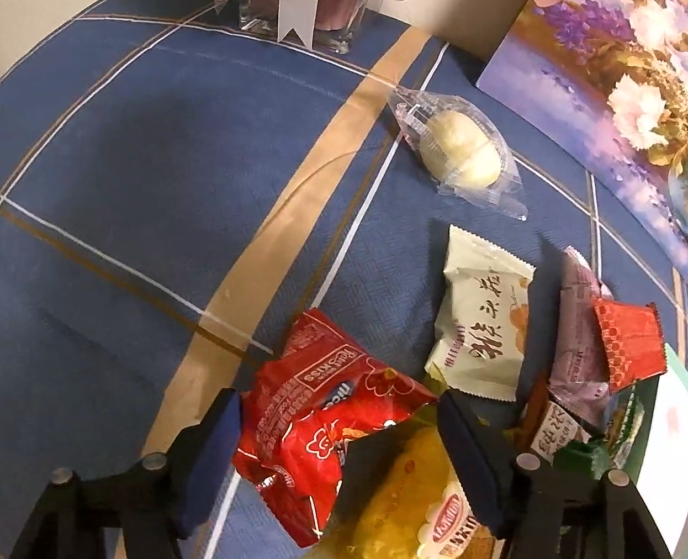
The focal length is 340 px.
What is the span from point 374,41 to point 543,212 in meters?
0.218

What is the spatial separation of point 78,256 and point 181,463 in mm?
140

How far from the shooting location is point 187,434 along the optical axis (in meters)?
0.079

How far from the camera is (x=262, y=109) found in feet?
0.662

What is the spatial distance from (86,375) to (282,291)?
0.108m

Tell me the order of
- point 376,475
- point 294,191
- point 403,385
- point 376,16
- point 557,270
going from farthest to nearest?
point 376,16, point 557,270, point 294,191, point 376,475, point 403,385

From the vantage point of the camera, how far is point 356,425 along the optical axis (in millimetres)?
104

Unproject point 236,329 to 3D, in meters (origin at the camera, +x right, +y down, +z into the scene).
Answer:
(-0.050, 0.023, 0.150)

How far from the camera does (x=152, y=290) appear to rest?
0.146m

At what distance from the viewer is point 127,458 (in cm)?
11.6

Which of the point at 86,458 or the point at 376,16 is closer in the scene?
the point at 86,458

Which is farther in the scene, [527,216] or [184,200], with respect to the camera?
[527,216]

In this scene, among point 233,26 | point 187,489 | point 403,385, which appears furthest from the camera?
point 233,26

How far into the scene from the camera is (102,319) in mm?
135

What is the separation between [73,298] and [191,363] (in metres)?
0.077

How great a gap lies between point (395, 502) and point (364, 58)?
0.311 metres

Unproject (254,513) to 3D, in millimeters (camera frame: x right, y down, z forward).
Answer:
(-40, 104, 122)

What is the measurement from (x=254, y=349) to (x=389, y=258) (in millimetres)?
85

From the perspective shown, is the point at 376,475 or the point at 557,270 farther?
the point at 557,270

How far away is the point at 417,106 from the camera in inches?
7.52

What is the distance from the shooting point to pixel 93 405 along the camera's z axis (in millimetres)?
120

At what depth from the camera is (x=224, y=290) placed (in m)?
0.155

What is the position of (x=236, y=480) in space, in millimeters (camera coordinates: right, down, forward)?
(-48, 88, 126)
